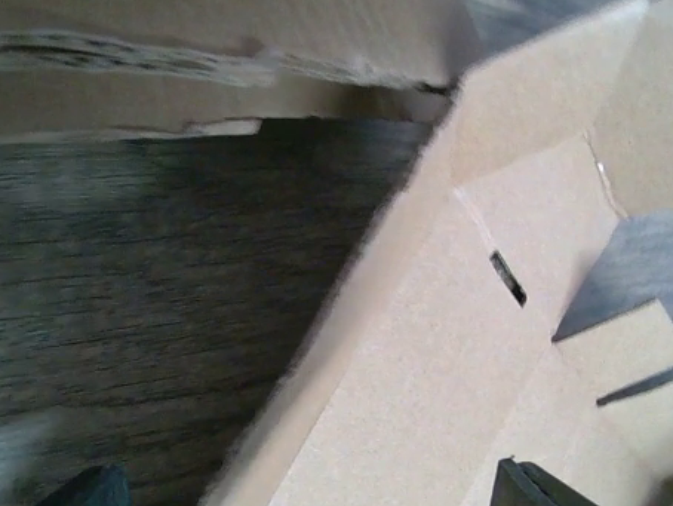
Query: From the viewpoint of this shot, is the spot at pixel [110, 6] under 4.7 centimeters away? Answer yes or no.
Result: no
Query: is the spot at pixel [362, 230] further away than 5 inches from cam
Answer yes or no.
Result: yes
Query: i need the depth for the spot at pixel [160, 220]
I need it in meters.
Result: about 0.121 meters
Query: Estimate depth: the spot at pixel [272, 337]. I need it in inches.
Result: about 5.6 inches
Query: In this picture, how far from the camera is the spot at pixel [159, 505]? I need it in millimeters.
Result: about 127 millimeters
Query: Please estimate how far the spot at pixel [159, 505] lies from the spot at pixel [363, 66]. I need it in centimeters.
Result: about 10.3 centimeters
